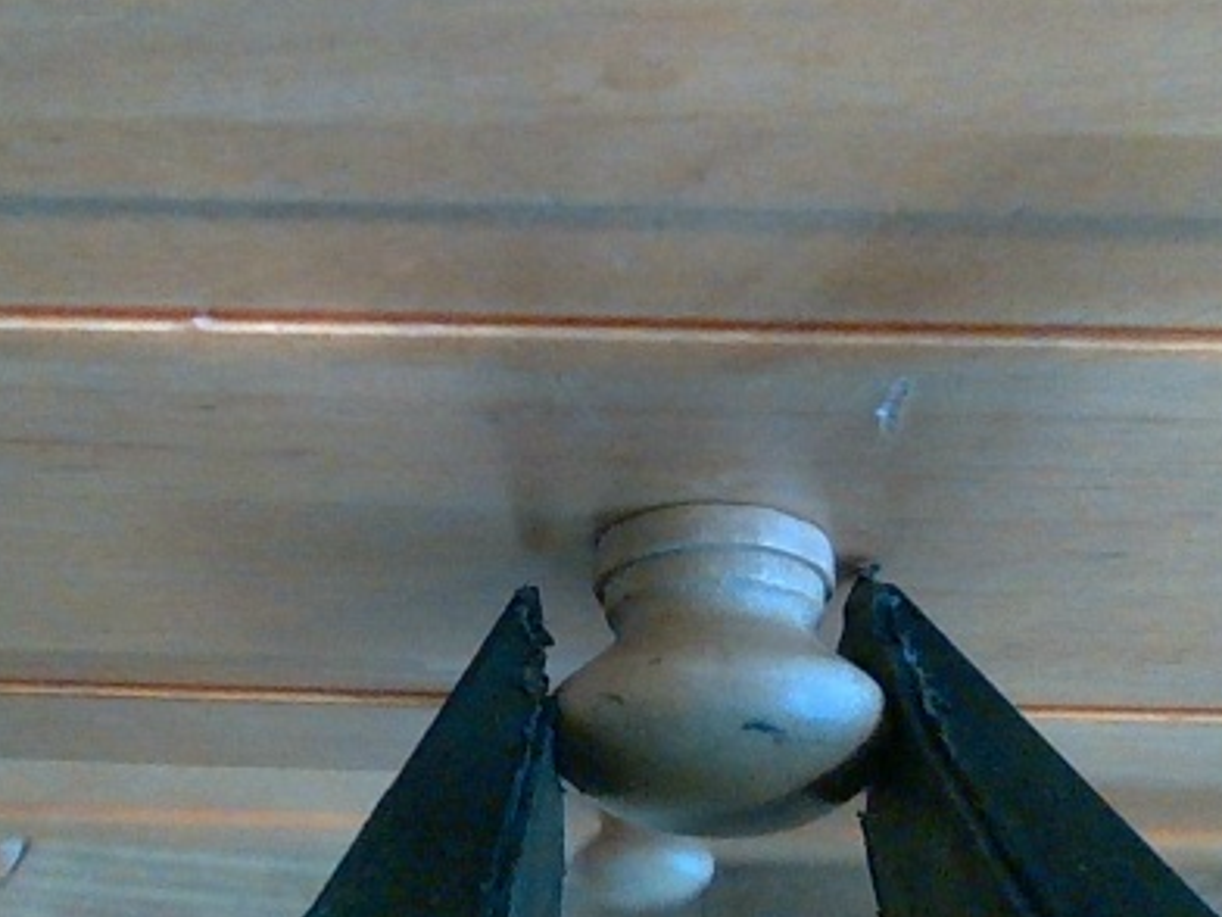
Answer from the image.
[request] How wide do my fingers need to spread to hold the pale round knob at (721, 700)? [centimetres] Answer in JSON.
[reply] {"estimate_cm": 1.8}
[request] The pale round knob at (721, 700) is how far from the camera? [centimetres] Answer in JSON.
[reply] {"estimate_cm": 7.9}
